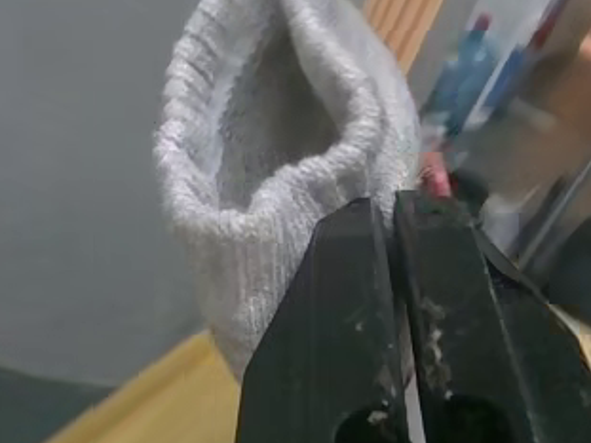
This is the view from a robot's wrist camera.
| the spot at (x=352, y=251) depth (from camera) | 8 cm |
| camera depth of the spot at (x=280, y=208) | 9 cm |
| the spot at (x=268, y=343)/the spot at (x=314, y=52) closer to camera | The spot at (x=268, y=343) |
